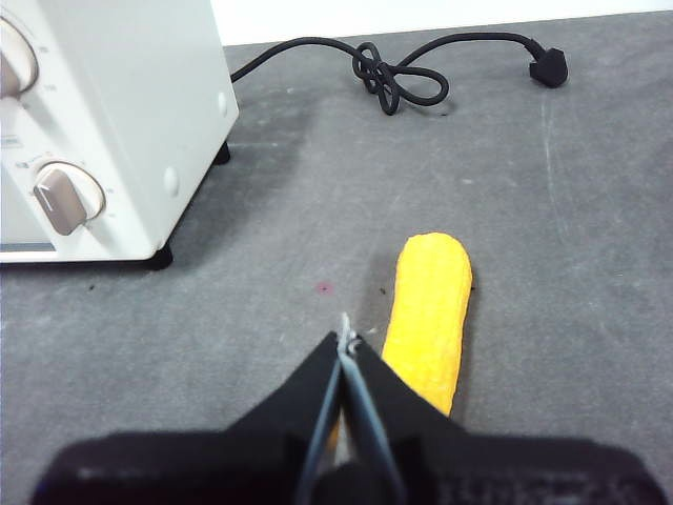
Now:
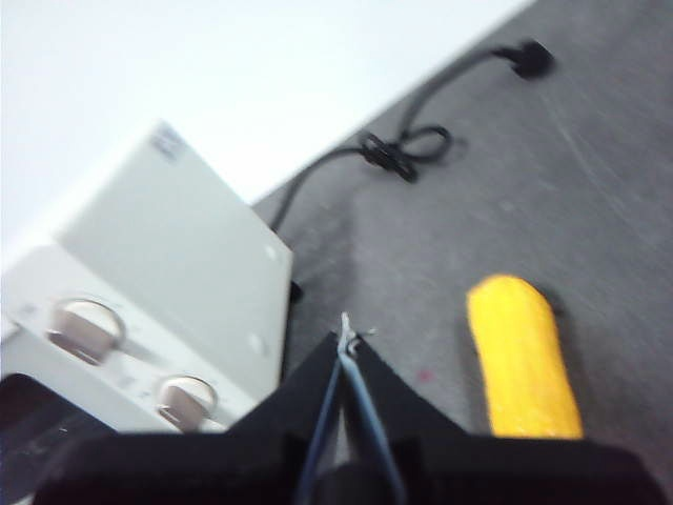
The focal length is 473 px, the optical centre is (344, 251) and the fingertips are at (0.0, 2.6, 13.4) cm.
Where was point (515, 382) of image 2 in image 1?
[421, 327]
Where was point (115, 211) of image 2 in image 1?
out of view
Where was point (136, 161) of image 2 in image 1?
out of view
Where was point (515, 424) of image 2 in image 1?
[407, 361]
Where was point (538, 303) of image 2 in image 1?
[468, 272]
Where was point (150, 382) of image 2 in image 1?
[37, 155]
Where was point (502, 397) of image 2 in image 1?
[403, 333]
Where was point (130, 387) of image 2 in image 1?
[10, 149]
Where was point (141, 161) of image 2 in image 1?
out of view
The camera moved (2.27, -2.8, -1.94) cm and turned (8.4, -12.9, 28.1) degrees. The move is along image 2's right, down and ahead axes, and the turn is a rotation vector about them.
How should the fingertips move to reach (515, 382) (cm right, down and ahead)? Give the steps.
Match in image 1: (421, 327)
Lens distortion: small
Without the rotation = (421, 327) rotated by (-8.4, 12.9, -28.1) degrees = (585, 328)
Disparity in x = 585 - 515 = 70 px
Pixels from centre = 585 - 344 = 241 px
Depth = (focal length × move right - pixels from centre × move ahead) / disparity = (473 × 2.27 - 241 × (-1.94)) / 70 = (1073.71 - (-467.54)) / 70 = 1541.25 / 70 = 22.0 cm
Right of the camera = (x - centre x) × depth / focal length = (515 - 344) × 22.0 / 473 = 8.0 cm
Down from the camera = (y - centre y) × depth / focal length = (382 - 251) × 22.0 / 473 = 6.1 cm
From the fingertips = (right, down, depth) - fingertips = (8.0, 6.1, 22.0) - (0.0, 2.6, 13.4) = (8.0, 3.5, 8.6) cm
Between the fingers? no
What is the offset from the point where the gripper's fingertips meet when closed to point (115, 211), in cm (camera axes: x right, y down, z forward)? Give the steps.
Match in image 1: out of view, so can't triangulate
Depth ≈ 28.9 cm
Right of the camera = (x - centre x) × depth / focal length = (115 - 344) × 28.9 / 473 = -14.0 cm
Down from the camera = (y - centre y) × depth / focal length = (211 - 251) × 28.9 / 473 = -2.4 cm
From the fingertips = (right, down, depth) - fingertips = (-14.0, -2.4, 28.9) - (0.0, 2.6, 13.4) = (-14.0, -5.0, 15.5) cm
Between the fingers? no
